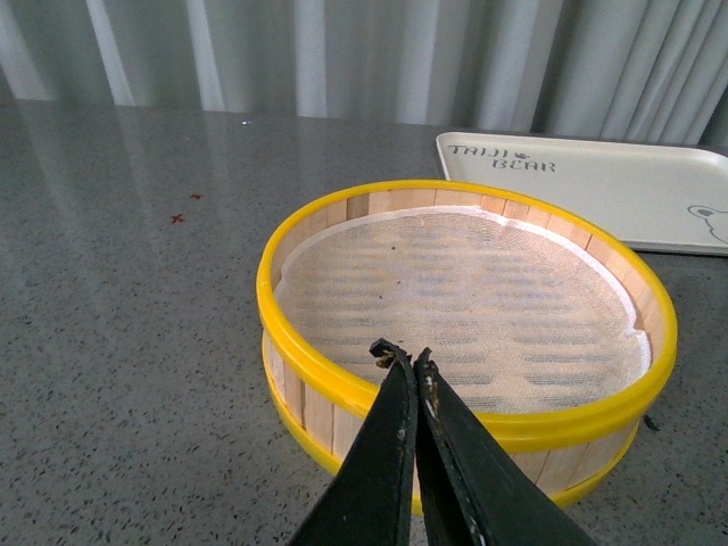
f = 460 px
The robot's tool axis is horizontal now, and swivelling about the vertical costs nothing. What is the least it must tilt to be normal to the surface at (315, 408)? 3°.
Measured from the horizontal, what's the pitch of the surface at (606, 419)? 62°.
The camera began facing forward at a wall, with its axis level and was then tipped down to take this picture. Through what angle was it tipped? 34°.
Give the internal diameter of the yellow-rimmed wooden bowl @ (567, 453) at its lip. 213 millimetres.
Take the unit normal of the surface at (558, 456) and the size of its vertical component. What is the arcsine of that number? 4°.
